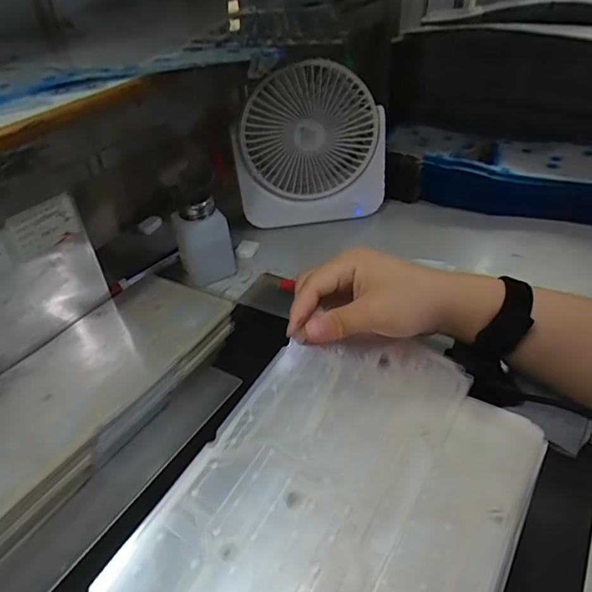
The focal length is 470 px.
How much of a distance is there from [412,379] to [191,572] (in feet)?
0.652

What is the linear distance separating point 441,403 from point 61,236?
0.350m

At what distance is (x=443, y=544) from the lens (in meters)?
0.270

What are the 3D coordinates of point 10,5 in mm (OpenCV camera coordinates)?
(-311, -317, 513)

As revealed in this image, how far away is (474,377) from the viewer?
36.4 centimetres

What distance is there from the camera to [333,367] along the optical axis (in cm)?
35.1

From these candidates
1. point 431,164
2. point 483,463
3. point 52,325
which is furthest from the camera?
point 431,164

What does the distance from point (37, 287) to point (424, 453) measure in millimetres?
350

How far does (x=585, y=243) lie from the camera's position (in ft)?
1.967

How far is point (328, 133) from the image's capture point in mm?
583

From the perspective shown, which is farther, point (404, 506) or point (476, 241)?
point (476, 241)

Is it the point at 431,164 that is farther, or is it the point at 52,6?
the point at 431,164

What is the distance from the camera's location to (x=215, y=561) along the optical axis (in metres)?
0.257

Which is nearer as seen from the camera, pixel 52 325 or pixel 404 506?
pixel 404 506

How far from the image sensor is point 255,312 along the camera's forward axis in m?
0.508

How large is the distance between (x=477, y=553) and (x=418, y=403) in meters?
0.104

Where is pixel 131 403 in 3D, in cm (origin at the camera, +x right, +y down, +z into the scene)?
(-13.2, 8.7, 37.8)

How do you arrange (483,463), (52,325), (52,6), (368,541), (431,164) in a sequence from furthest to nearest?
(431,164)
(52,6)
(52,325)
(483,463)
(368,541)

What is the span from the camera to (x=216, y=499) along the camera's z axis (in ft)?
0.907

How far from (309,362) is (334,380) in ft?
0.074

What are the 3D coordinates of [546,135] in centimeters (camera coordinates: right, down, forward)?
(38.9, -25.0, 73.2)

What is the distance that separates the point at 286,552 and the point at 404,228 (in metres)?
0.477

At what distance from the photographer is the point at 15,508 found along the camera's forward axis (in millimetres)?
312
